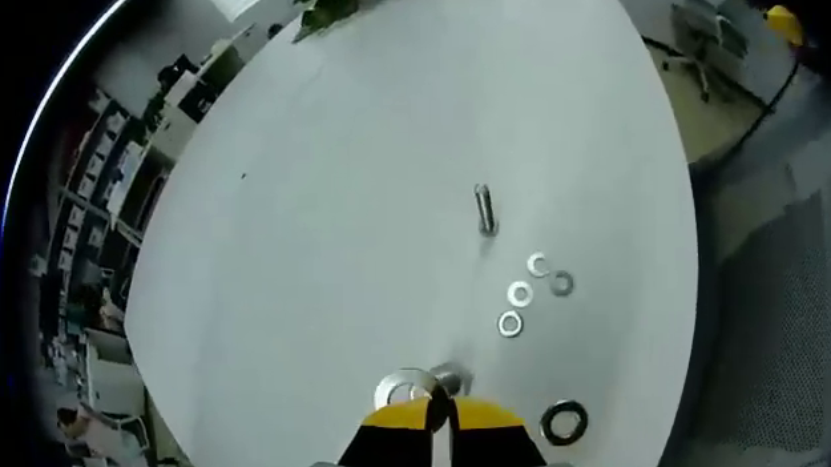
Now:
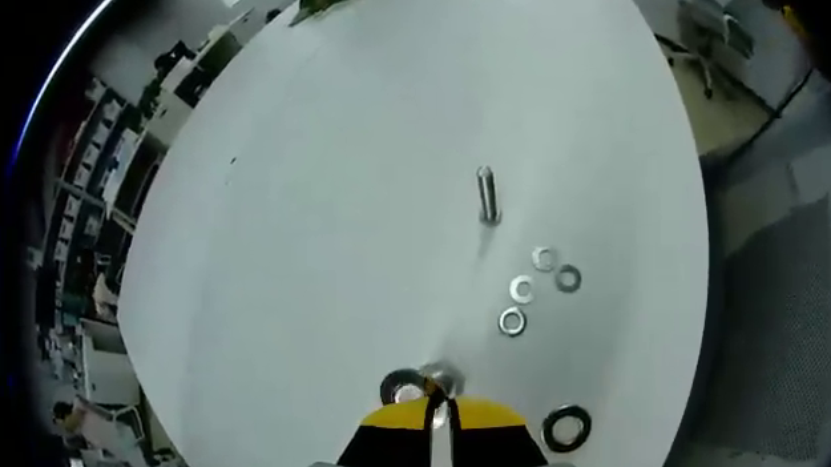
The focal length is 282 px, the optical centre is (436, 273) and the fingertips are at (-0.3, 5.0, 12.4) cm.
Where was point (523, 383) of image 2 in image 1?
[521, 381]
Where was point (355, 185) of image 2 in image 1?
[360, 199]
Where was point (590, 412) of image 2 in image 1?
[586, 407]
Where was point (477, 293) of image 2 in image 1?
[477, 299]
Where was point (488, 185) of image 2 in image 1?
[485, 201]
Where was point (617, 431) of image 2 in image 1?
[615, 429]
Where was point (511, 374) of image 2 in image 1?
[510, 373]
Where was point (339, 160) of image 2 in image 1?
[344, 174]
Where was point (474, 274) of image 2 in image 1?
[473, 282]
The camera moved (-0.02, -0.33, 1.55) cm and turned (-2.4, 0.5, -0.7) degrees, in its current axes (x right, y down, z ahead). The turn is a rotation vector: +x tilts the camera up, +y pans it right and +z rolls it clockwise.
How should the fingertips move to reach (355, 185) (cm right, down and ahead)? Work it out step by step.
Match in image 1: (360, 199)
Lens distortion: small
Without the rotation = (360, 199) rotated by (2.4, -0.5, 0.7) degrees = (357, 185)
Parallax in x = 357 - 355 = 2 px, too small to triangulate
Depth by eye ~ 24.8 cm
Right of the camera ~ -7.6 cm
Down from the camera ~ -8.3 cm
Offset = (right, down, depth) - fingertips = (-7.6, -8.3, 24.8) - (-0.3, 5.0, 12.4) = (-7.3, -13.3, 12.4) cm
Between the fingers? no
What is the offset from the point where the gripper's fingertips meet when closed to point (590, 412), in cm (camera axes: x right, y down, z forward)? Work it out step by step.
Match in image 1: (586, 407)
Lens distortion: too large to triangulate
Depth by eye ~ 16.0 cm
Right of the camera ~ 10.9 cm
Down from the camera ~ 9.8 cm
Offset = (right, down, depth) - fingertips = (10.9, 9.8, 16.0) - (-0.3, 5.0, 12.4) = (11.2, 4.8, 3.6) cm
Between the fingers? no
